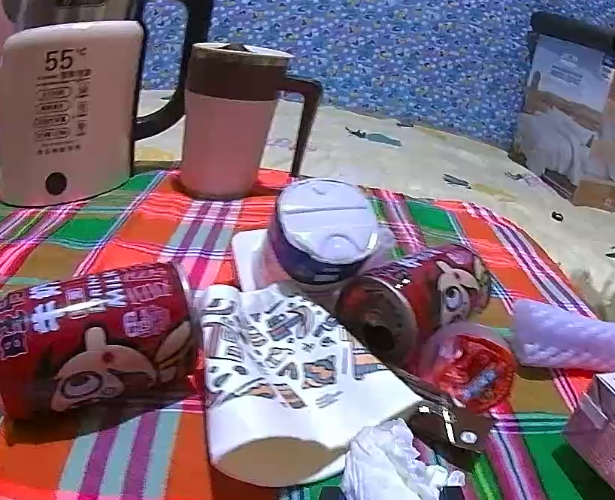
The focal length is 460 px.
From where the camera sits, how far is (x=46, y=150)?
1.096 ft

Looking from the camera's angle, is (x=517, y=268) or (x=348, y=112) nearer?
(x=517, y=268)

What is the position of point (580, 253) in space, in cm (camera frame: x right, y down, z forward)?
(44.4, -1.5, 67.5)

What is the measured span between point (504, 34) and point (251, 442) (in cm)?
156.0

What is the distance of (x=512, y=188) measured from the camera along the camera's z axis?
103.2 cm

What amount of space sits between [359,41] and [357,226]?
1.30m

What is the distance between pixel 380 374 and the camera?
17.3cm

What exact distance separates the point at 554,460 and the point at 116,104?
406mm

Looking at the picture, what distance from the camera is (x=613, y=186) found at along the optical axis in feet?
3.76

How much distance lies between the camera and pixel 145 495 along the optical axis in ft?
0.44

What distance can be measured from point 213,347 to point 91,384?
0.160ft

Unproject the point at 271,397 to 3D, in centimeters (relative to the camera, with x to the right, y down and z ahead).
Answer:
(-1.3, 4.8, 14.7)

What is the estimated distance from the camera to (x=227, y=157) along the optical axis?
38.0 cm

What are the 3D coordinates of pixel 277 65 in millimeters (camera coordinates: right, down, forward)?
(-29, -153, 358)

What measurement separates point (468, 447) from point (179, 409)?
0.382 feet

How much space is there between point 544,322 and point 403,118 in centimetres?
130.5

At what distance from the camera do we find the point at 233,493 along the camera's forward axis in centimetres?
14.0

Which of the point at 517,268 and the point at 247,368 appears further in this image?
the point at 517,268

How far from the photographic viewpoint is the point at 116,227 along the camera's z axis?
31.6cm

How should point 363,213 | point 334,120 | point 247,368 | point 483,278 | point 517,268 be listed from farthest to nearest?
point 334,120 → point 517,268 → point 483,278 → point 363,213 → point 247,368

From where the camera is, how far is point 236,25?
1.27 m

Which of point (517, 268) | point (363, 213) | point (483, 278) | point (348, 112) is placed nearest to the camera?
point (363, 213)

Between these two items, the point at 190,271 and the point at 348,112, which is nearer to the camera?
the point at 190,271
